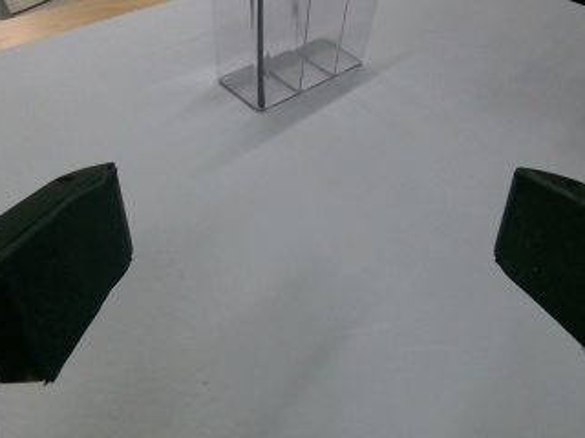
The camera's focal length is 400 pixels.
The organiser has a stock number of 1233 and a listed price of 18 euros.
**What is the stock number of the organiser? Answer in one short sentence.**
The organiser's stock number is 1233.

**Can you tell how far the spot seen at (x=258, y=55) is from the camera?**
273 millimeters.

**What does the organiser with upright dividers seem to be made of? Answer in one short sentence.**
It seems to be made of clear plastic.

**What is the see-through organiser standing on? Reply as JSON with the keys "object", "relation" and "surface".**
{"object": "see-through organiser", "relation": "on", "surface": "pale, flat surface"}

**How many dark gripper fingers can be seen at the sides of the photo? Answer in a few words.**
Two gripper fingers.

